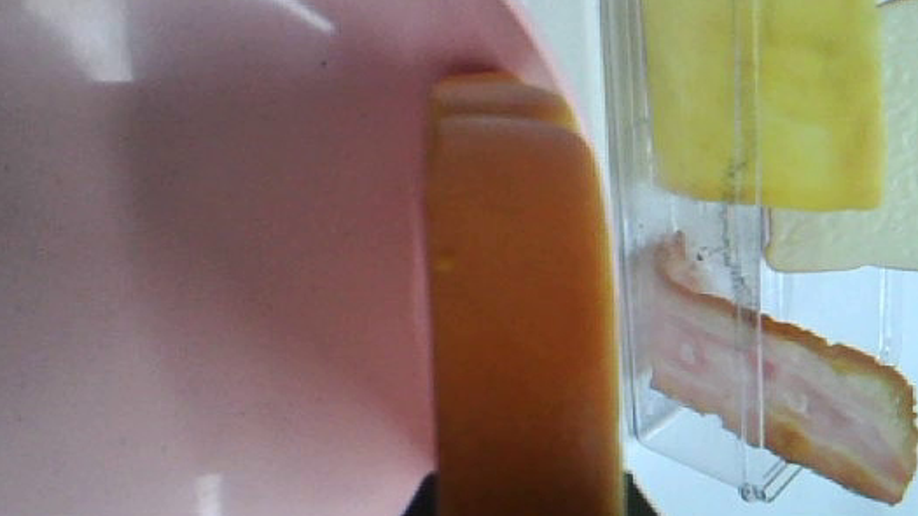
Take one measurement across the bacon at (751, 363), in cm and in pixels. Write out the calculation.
Real size: about 9.3 cm
Opposite edges: (654, 302), (915, 467)
Size in pixels = sqrt((915 - 654)^2 + (467 - 302)^2) = 309 px
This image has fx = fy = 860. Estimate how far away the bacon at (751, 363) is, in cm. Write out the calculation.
Depth = focal length * real size / size in pixels = 860 * 9.3 / 309 = 25.9 cm
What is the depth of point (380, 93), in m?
0.189
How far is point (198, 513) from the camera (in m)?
0.176
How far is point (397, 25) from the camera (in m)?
0.183
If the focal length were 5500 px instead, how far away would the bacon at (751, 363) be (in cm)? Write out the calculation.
Depth = focal length * real size / size in pixels = 5500 * 9.3 / 309 = 165.5 cm
